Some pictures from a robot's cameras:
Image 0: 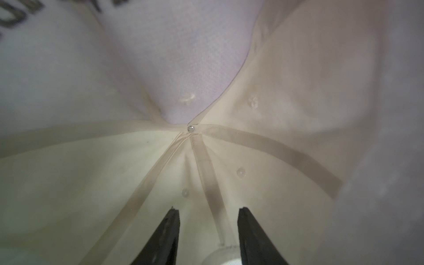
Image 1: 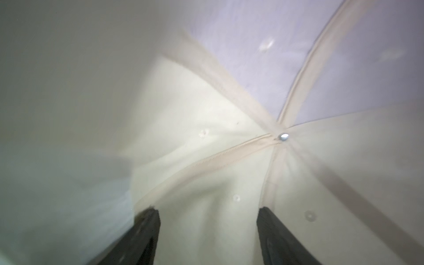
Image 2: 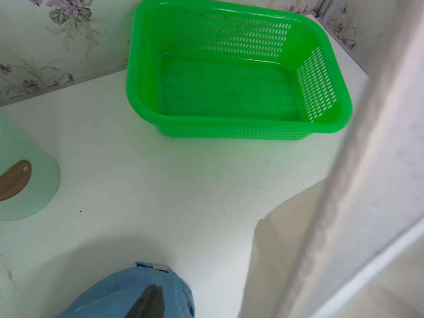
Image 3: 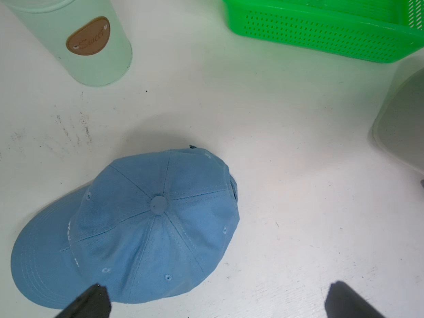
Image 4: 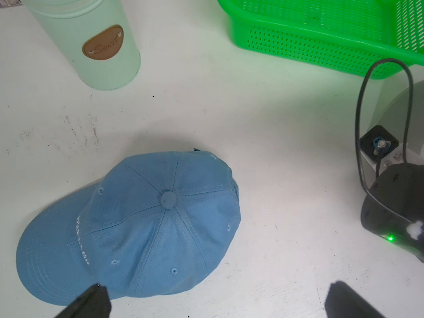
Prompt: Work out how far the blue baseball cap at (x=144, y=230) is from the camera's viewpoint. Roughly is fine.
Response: The depth is 22 cm.

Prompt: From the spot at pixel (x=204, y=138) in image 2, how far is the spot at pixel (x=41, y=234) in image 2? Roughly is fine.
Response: Around 28 cm.

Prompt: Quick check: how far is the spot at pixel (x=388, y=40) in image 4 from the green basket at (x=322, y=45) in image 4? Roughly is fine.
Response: Around 19 cm, point to point.

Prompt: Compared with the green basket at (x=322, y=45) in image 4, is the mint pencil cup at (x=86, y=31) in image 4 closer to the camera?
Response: Yes.

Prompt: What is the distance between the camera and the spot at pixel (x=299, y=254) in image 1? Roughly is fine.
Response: Estimated at 6 cm.

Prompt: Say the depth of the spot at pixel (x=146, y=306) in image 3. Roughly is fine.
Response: The depth is 30 cm.

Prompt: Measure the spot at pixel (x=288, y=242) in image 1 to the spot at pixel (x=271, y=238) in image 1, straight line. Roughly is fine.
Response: 1 cm

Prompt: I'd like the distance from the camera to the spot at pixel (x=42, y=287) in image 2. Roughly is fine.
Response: The camera is 31 cm from the spot at pixel (x=42, y=287) in image 2.

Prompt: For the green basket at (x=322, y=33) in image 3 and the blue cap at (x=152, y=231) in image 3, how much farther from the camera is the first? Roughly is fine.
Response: My estimate is 13 cm.

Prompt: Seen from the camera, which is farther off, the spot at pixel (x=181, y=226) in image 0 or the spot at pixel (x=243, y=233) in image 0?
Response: The spot at pixel (x=181, y=226) in image 0 is the more distant one.

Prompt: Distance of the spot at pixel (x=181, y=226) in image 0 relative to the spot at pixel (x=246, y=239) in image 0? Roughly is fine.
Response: Close to 13 cm.

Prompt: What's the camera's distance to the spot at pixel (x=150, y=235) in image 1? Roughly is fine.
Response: Estimated at 8 cm.

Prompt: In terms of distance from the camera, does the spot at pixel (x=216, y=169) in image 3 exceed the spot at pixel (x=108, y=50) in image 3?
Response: No.

